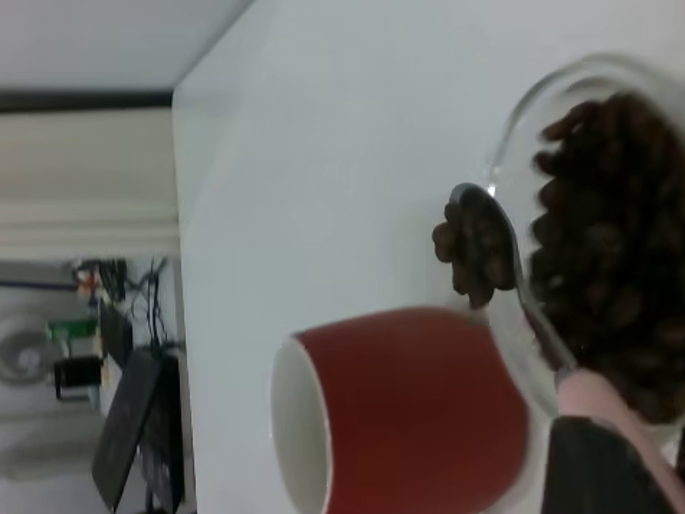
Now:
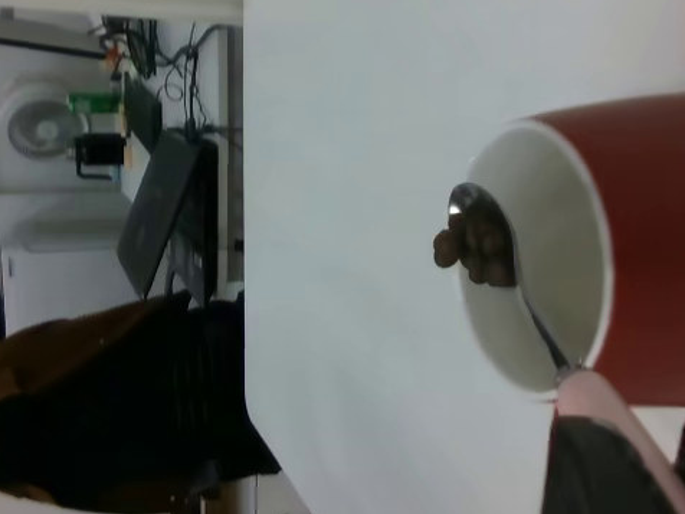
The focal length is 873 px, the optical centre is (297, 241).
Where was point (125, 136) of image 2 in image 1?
[102, 356]
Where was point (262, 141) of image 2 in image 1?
[200, 354]
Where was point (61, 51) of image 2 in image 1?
[36, 285]
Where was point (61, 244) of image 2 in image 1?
[43, 469]
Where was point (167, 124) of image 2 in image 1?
[136, 343]
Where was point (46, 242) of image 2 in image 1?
[29, 469]
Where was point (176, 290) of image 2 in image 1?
[156, 506]
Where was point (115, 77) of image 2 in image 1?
[92, 303]
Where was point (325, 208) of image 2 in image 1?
[247, 407]
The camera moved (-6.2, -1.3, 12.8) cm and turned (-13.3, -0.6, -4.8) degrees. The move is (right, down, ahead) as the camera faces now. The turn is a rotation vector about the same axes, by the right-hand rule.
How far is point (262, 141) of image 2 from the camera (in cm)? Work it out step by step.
Match in image 1: (200, 354)
Lens distortion: small
Without the rotation = (200, 354) rotated by (13.3, 0.6, 4.8) degrees = (209, 142)
Shift in x = 209 - 262 = -53 px
Pixels from centre = 209 - 297 = -88 px
Depth = (focal length × move right - pixels from centre × move ahead) / shift = (873 × (-6.2) - (-88) × 12.8) / (-53) = (-5412.6 - (-1126.4)) / (-53) = -4286.2 / (-53) = 80.9 cm
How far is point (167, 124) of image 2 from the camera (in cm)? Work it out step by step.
Match in image 1: (136, 343)
Lens distortion: small
Without the rotation = (136, 343) rotated by (13.3, 0.6, 4.8) degrees = (146, 126)
Shift in x = 146 - 167 = -21 px
Pixels from centre = 146 - 297 = -151 px
Depth = (focal length × move right - pixels from centre × move ahead) / shift = (873 × (-6.2) - (-151) × 12.8) / (-21) = (-5412.6 - (-1932.8)) / (-21) = -3479.8 / (-21) = 165.7 cm
